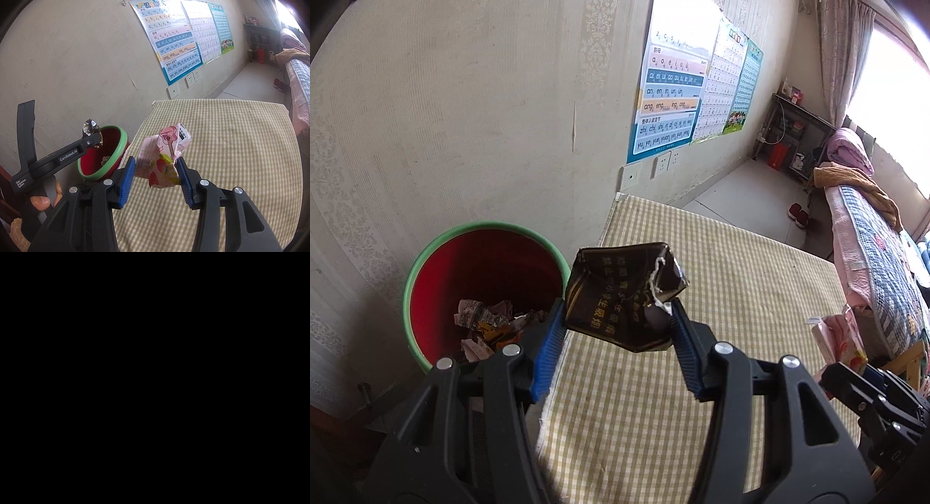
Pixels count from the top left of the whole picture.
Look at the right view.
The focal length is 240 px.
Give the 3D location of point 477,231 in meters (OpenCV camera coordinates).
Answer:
(-0.214, -0.020, 0.319)

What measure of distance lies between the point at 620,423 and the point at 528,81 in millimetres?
498

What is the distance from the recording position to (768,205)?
4.672ft

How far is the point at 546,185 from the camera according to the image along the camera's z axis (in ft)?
1.629

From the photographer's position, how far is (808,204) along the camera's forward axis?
61.68 inches

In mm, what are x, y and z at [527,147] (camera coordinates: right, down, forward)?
(-171, -182, 404)

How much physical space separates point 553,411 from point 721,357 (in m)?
0.209

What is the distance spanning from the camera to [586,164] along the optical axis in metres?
0.556

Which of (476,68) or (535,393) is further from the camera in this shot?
(476,68)

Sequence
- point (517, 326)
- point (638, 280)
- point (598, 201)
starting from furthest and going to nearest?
point (598, 201) > point (517, 326) > point (638, 280)

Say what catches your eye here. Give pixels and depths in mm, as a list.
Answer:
- crumpled black cigarette pack (620, 297): 106 mm
- checked table (736, 310): 307 mm

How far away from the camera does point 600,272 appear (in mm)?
116

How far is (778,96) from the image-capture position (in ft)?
4.938

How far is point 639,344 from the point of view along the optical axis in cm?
10.1

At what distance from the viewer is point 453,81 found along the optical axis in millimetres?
219

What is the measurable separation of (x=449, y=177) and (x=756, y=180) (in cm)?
199.6

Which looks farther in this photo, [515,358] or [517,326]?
[517,326]

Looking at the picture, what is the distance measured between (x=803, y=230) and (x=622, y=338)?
1.736m
